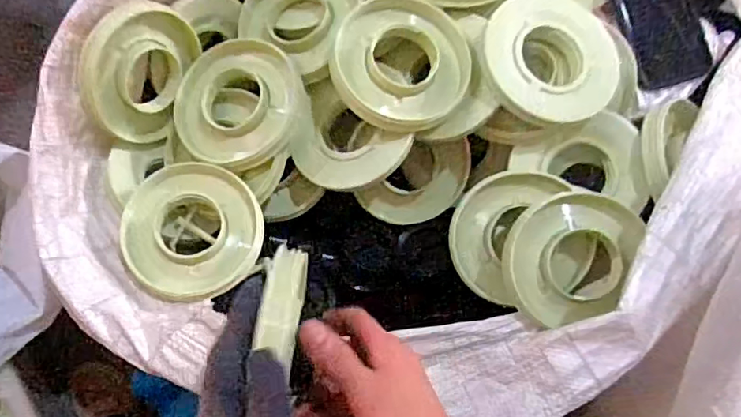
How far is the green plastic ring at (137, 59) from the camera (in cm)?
53.9
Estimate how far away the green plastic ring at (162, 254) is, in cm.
52.0
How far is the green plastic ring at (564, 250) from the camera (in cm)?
51.9
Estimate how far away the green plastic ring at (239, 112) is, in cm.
55.9
